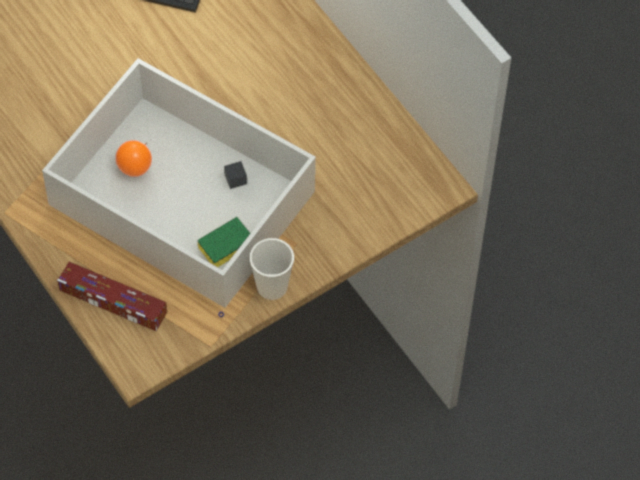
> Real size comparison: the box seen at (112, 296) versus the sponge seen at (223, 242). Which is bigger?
box
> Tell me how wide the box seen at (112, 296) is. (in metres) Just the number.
0.05
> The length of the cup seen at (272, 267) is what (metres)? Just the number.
0.12
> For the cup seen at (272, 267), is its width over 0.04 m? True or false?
True.
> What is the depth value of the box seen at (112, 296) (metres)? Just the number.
3.76
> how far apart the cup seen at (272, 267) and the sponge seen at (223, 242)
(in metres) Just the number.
0.10
